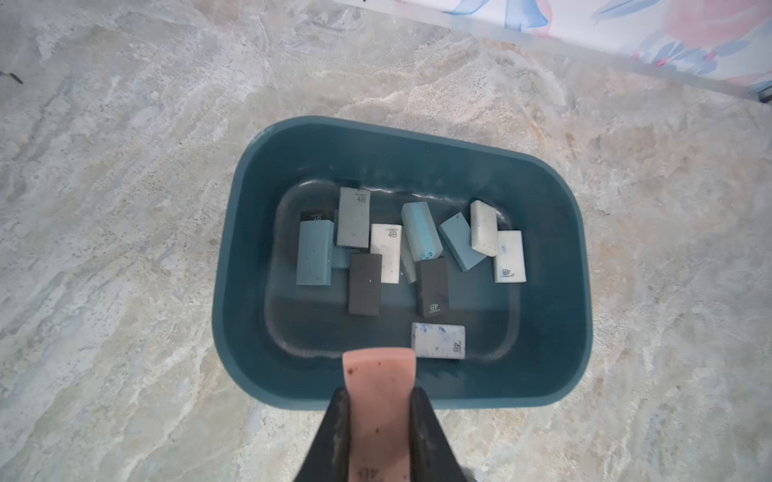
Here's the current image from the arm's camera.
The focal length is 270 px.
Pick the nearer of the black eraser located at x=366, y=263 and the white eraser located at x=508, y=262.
The black eraser

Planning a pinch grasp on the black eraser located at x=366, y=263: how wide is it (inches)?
0.9 inches

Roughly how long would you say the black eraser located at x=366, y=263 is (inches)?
1.7 inches

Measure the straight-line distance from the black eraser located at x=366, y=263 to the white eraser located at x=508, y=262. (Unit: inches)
5.1 inches

